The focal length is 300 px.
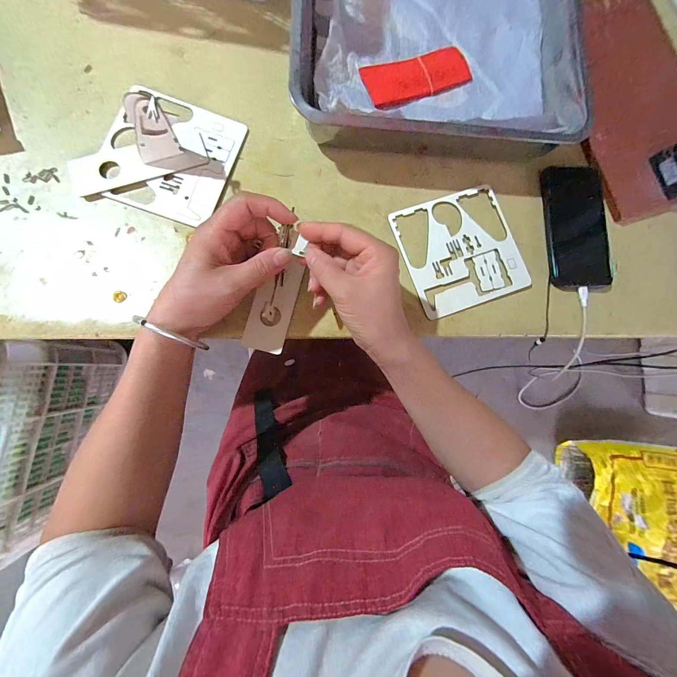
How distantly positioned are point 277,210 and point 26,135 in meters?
0.335

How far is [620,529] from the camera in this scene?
1054mm

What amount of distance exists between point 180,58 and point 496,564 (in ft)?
1.987

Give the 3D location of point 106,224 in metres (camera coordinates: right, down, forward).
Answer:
(-0.262, -0.129, 0.339)

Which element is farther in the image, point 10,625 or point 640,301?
point 640,301

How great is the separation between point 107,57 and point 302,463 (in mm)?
553

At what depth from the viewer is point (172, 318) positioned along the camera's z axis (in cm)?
26.0

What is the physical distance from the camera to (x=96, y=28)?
368 millimetres

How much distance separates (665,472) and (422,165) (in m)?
1.457

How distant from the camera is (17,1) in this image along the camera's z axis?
0.363 meters

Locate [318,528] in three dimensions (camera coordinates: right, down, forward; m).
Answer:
(-0.016, 0.156, 0.246)

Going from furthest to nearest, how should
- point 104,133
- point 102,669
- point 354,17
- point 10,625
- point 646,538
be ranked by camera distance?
point 646,538
point 354,17
point 104,133
point 10,625
point 102,669

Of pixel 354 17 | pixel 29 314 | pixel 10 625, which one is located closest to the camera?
pixel 10 625

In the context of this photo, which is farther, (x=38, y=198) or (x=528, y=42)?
(x=528, y=42)

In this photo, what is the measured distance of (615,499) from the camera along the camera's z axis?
105.7 cm

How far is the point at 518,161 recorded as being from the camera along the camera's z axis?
394 mm

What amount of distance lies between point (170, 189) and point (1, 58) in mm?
257

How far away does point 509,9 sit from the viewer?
41.3 centimetres

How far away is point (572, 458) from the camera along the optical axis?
1.102 m

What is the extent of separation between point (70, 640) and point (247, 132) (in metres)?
0.476

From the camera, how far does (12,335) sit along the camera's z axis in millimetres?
318

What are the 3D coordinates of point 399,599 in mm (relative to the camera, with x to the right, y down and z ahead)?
(39, 169, 194)

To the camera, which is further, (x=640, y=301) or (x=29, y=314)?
(x=640, y=301)
